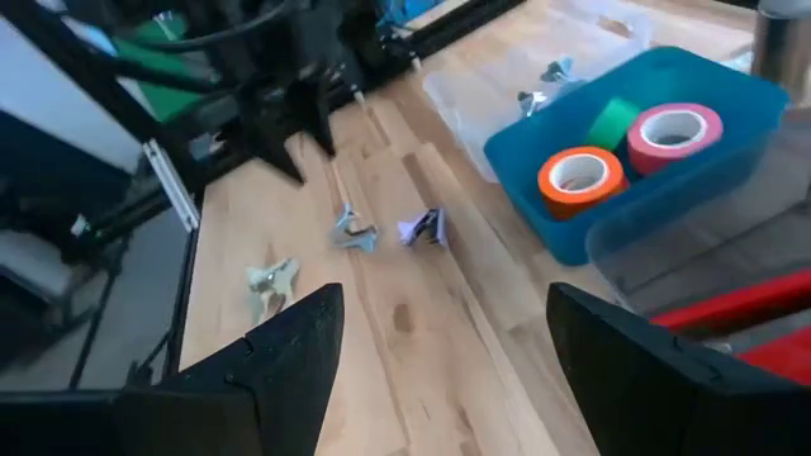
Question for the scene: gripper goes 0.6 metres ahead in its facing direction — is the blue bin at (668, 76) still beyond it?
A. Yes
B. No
B. No
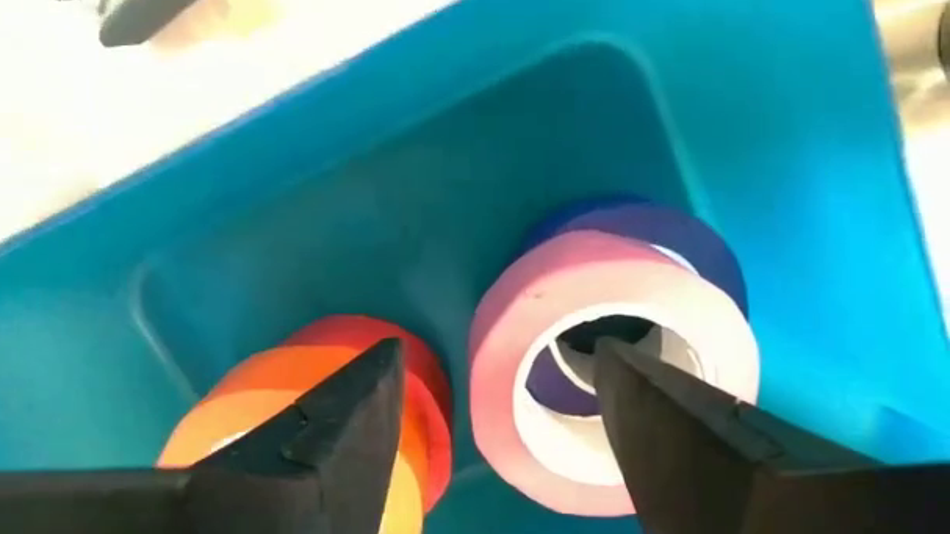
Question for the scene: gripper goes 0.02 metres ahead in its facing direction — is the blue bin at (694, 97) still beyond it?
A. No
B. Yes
B. Yes
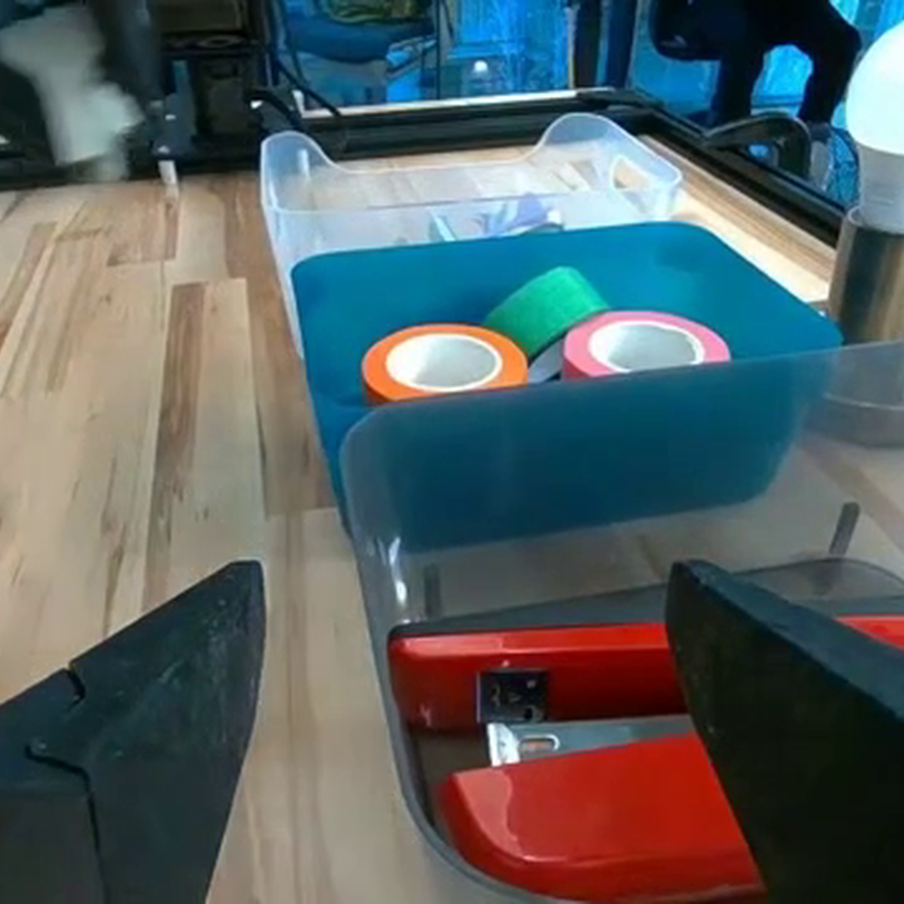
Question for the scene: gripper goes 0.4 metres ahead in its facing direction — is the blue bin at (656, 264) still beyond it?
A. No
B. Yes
A. No
